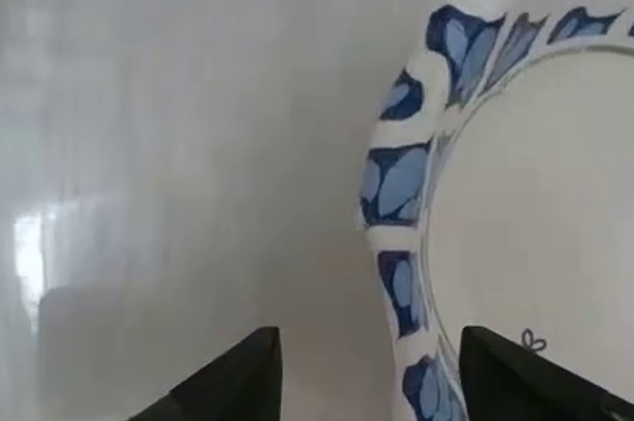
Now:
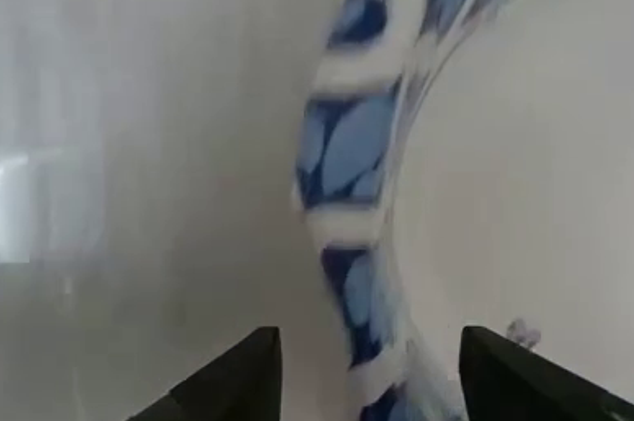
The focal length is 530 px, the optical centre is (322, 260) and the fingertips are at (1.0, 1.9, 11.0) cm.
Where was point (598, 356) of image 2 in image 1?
[604, 361]
